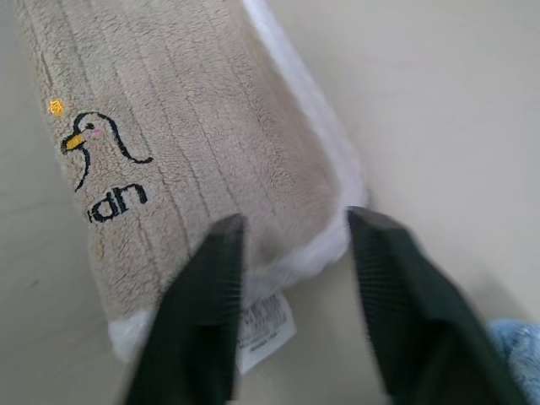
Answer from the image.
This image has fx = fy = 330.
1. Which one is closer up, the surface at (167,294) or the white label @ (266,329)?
It looks like the surface at (167,294) is nearer.
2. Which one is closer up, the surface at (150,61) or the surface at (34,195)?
It looks like the surface at (34,195) is nearer.
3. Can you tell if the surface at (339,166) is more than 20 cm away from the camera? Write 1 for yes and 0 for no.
0
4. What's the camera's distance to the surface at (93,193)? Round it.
12 cm from the camera.
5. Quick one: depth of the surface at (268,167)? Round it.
14 cm from the camera.
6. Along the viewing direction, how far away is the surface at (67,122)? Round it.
It's roughly 13 cm from the lens.
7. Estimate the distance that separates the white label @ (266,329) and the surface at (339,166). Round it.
Around 7 cm.
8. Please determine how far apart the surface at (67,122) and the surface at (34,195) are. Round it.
About 3 cm, straight-line.
